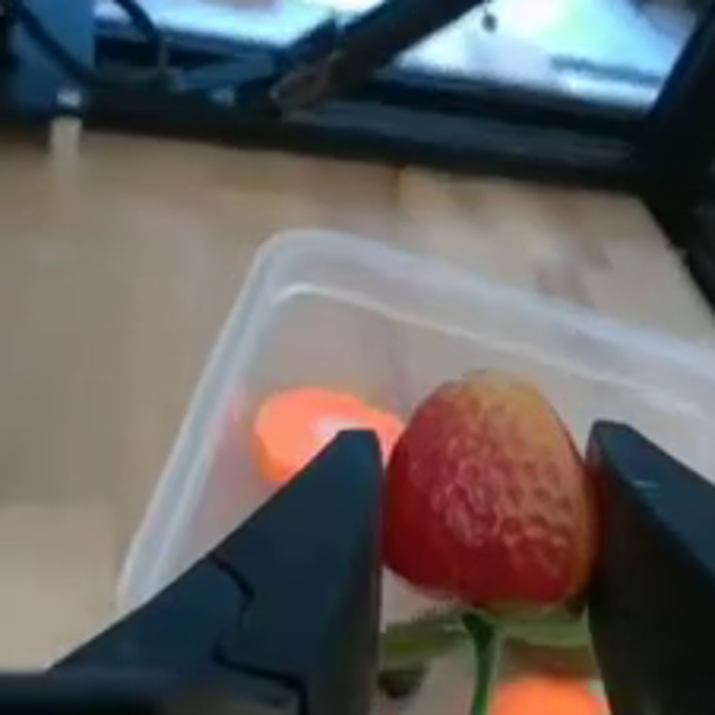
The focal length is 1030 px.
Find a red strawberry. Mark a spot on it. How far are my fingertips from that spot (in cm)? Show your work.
Where the fingertips would meet: pixel (490, 480), depth ≈ 11.0 cm
Red strawberry: pixel (488, 526), depth ≈ 9.4 cm
Ahead = object depth − fingertip depth = 9.4 − 11.0 = -1.6 cm
Right of the fingertips ≈ -0.2 cm
Down from the fingertips ≈ 0.2 cm
Total distance = √(ahead² + right² + down²) = √((-1.6)² + (-0.2)² + 0.2²) = 1.6 cm
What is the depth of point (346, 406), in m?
0.331
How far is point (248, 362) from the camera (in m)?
0.288
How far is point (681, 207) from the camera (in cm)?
54.2
